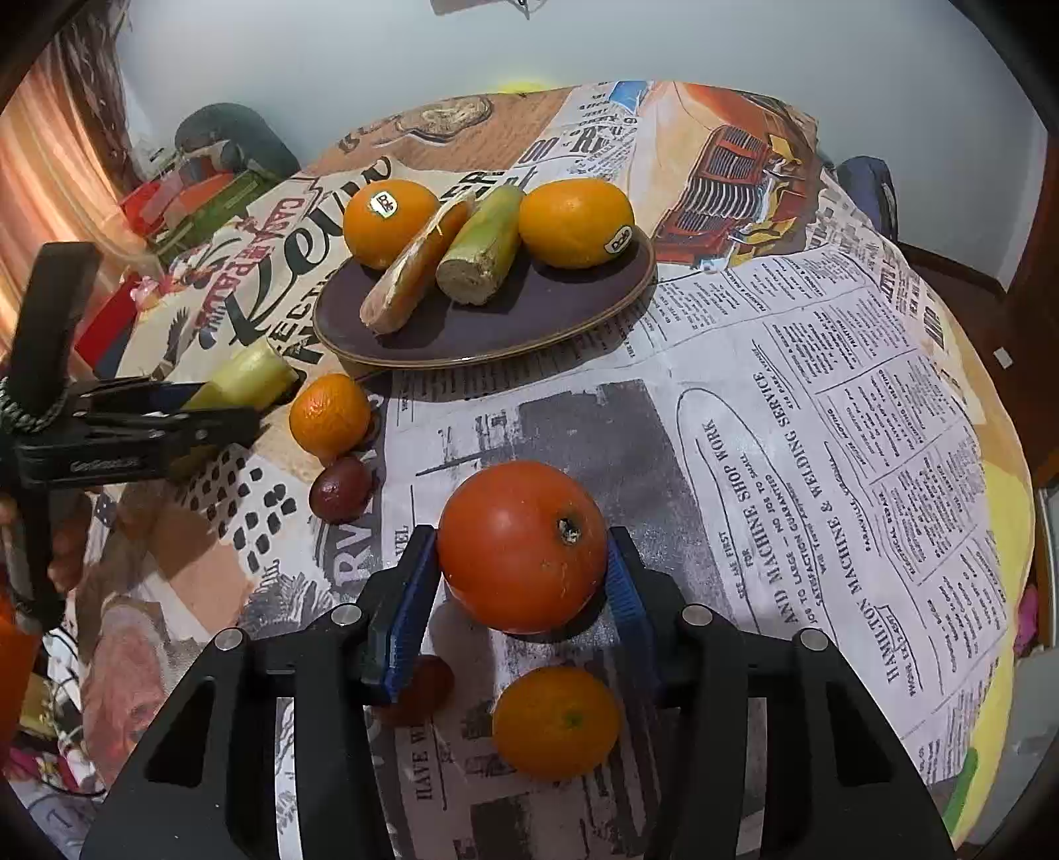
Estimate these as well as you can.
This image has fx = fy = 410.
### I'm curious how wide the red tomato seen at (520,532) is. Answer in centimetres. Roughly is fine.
around 4 cm

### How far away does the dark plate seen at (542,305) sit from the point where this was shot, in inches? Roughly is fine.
around 8 in

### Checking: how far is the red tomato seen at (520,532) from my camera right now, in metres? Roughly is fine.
around 0.10 m

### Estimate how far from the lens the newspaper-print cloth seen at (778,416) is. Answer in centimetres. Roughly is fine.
around 14 cm

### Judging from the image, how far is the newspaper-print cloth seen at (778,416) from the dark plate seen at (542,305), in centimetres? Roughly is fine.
around 12 cm

